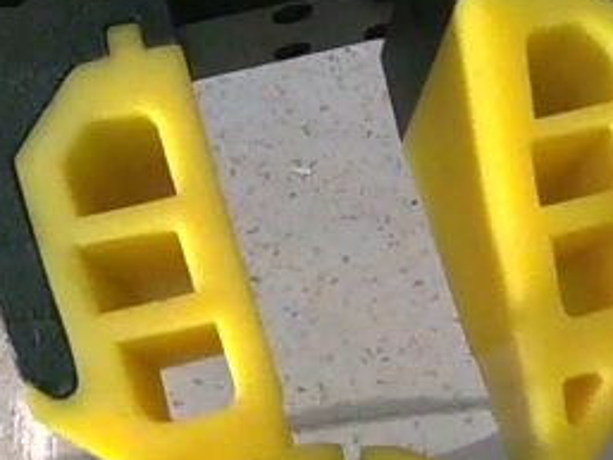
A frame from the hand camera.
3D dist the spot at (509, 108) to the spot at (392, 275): 0.254 meters
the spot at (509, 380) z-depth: 0.114 meters
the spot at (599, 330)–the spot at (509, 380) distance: 0.013 meters
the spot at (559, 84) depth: 0.112 meters
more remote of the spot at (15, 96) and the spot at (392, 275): the spot at (392, 275)
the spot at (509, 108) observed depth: 0.103 meters
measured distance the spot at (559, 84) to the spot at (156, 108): 0.049 meters
